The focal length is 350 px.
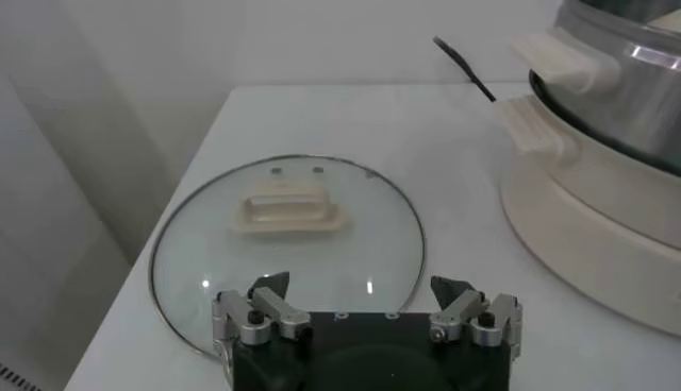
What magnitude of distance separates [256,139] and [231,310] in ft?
1.262

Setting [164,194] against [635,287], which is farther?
[164,194]

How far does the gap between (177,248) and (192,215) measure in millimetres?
47

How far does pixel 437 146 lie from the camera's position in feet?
1.618

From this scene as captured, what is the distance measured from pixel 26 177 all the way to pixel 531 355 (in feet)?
2.272

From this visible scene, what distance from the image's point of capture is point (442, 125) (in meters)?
0.531

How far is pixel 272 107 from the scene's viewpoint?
22.72 inches

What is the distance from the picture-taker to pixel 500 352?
5.48 inches

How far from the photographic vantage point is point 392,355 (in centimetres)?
13.3

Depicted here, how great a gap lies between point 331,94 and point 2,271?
549mm

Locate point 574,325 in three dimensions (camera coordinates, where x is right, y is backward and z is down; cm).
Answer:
(19.8, -29.6, 11.0)

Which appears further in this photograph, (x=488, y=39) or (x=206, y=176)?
(x=488, y=39)

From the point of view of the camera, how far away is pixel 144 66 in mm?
616

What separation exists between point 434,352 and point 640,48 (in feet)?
0.732

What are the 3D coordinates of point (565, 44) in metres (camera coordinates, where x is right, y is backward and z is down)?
(0.159, -0.247, -0.109)

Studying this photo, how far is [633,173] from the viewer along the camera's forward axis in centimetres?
23.5

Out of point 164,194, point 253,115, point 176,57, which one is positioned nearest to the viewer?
point 253,115

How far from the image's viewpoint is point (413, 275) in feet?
1.090

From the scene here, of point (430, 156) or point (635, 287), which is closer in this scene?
point (635, 287)

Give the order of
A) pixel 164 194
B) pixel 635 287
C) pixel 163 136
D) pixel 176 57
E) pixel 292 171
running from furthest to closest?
1. pixel 164 194
2. pixel 163 136
3. pixel 176 57
4. pixel 292 171
5. pixel 635 287

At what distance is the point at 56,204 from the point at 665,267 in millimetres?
778

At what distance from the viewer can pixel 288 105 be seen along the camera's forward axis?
22.93 inches

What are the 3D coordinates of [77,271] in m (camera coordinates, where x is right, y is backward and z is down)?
(-0.467, -0.610, 0.131)
